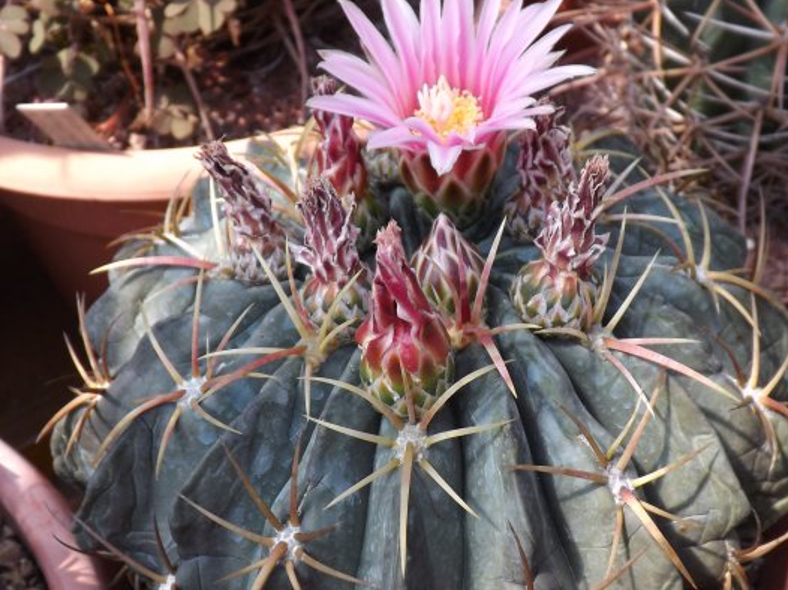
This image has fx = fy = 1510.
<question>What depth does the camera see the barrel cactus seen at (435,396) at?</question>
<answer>approximately 22.6cm</answer>
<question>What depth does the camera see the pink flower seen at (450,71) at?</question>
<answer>approximately 24.3cm</answer>
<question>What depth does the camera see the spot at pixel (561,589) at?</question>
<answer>approximately 22.5cm</answer>
